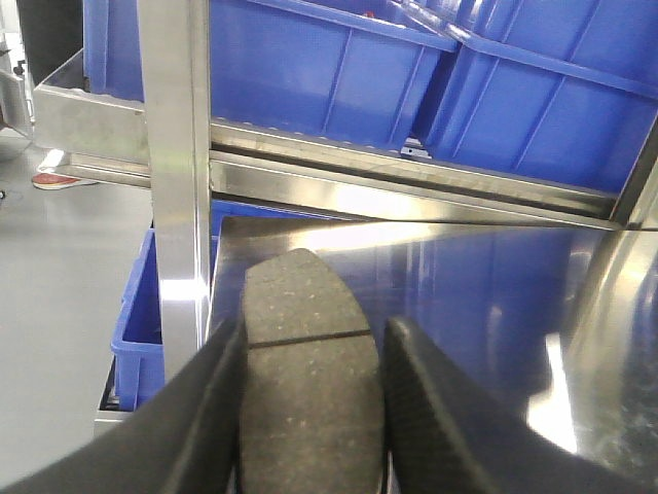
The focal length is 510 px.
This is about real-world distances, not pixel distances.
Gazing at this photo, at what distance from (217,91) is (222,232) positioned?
20.8cm

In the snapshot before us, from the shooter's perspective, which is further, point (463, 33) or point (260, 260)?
point (463, 33)

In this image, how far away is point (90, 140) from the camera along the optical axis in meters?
0.59

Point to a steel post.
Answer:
(175, 154)

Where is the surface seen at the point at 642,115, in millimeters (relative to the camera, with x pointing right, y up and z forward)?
(456, 153, 714)

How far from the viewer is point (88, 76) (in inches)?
25.67

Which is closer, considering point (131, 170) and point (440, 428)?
point (440, 428)

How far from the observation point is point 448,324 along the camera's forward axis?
0.48 metres

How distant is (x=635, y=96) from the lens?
2.284ft

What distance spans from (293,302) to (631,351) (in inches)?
18.43

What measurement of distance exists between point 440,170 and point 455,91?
11.1 centimetres

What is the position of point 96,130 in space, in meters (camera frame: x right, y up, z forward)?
(-0.251, 0.108, 0.583)

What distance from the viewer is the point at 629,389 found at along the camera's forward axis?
0.43 meters

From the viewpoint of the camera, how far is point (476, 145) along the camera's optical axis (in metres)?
0.72

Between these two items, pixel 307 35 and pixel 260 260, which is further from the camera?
pixel 307 35

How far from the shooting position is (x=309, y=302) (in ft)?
0.39

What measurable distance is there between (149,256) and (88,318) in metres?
0.71

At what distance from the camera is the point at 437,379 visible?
8.5 centimetres
